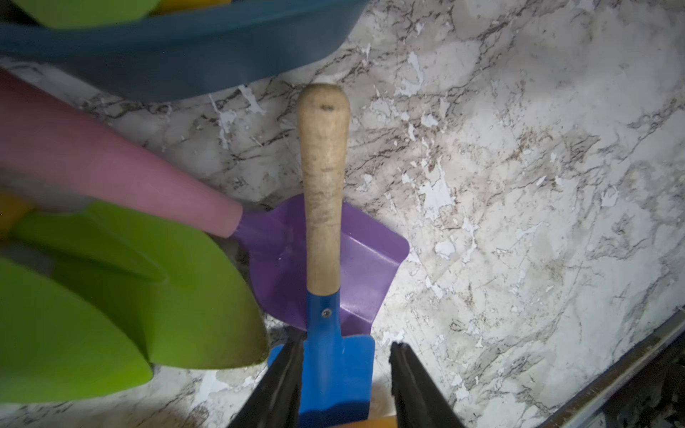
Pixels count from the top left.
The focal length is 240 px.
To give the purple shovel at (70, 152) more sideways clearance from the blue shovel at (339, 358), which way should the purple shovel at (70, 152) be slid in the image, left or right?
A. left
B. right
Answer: A
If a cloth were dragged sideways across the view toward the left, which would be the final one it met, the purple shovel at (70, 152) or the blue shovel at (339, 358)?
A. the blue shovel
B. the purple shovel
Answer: B
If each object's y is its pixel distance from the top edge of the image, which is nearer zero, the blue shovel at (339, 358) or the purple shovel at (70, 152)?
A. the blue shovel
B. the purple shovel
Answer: B
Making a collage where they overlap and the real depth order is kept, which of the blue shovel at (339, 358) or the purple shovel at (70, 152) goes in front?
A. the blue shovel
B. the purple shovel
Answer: B
